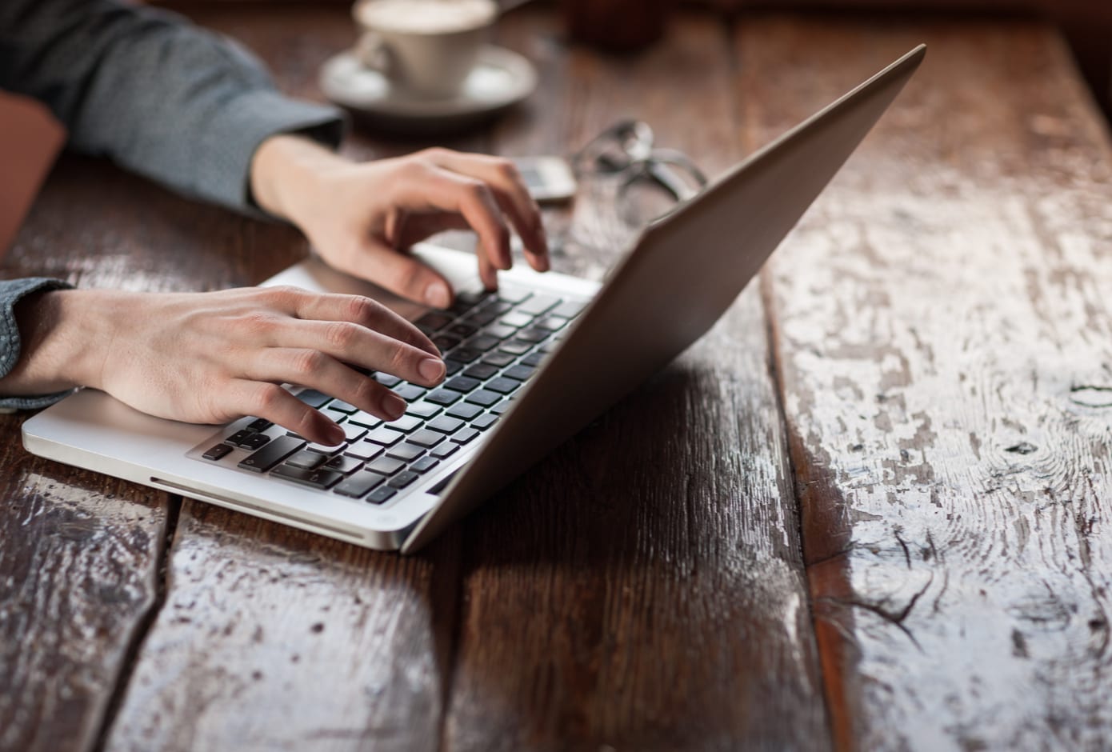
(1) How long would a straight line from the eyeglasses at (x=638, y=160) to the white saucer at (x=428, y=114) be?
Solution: 0.163 meters
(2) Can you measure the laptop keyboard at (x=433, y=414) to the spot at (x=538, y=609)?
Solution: 0.125 meters
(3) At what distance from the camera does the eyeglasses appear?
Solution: 1.158 meters
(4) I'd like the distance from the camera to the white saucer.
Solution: 1.224 meters
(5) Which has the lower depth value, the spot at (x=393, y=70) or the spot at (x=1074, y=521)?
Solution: the spot at (x=1074, y=521)
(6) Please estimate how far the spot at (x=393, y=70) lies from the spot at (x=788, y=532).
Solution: 0.604 meters
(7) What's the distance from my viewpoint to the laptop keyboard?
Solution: 0.811 meters
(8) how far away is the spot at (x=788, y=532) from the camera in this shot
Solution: 0.776 meters
